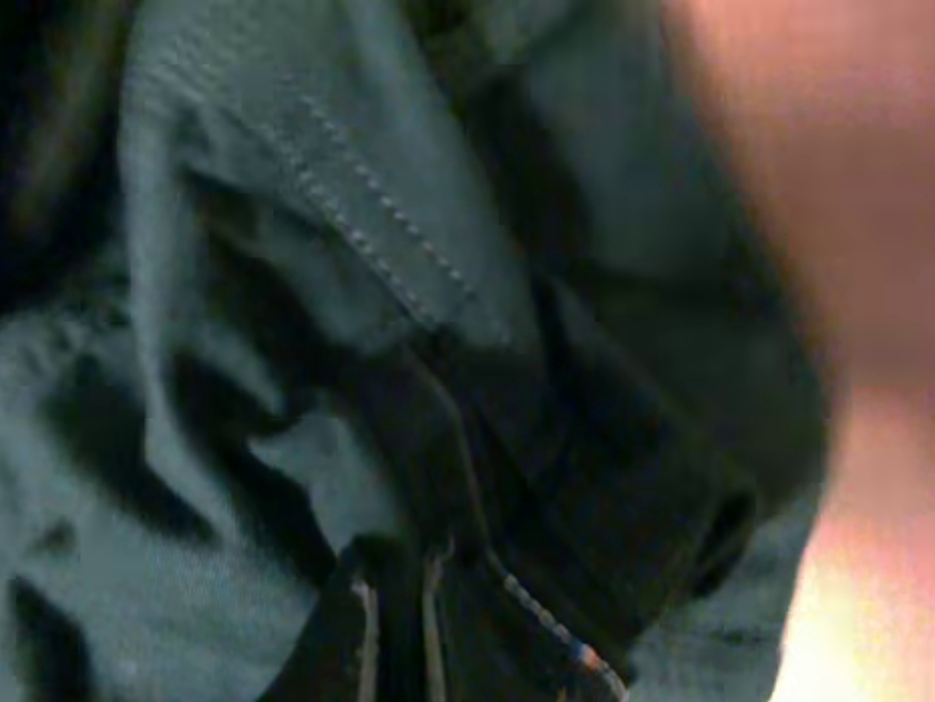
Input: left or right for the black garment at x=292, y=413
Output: left
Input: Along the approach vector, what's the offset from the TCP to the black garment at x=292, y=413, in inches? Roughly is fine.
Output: The black garment at x=292, y=413 is 2 in ahead.
